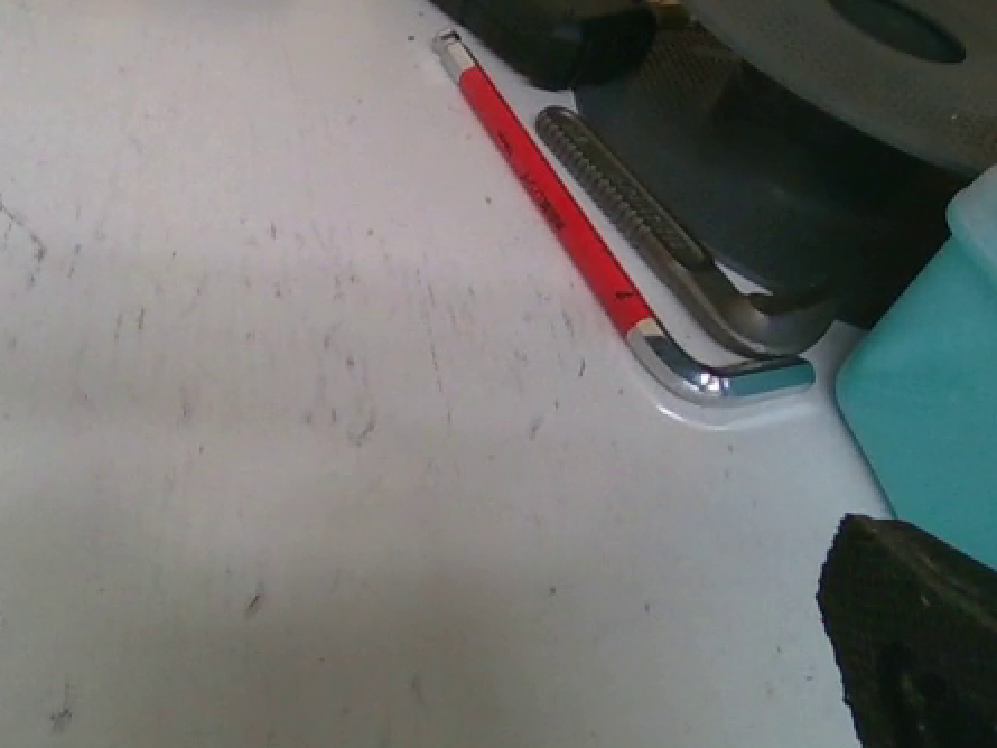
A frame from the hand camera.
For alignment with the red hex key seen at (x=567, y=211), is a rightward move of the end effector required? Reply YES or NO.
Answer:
YES
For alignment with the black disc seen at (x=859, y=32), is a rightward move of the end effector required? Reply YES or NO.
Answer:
YES
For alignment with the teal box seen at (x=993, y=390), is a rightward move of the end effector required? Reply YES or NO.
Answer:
YES
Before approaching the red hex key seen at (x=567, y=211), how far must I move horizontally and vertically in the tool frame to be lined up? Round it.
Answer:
6 centimetres right, then 4 centimetres down
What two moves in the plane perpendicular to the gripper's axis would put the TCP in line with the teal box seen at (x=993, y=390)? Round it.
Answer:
15 centimetres right, then 5 centimetres down
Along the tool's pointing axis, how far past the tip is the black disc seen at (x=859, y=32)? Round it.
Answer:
24 centimetres
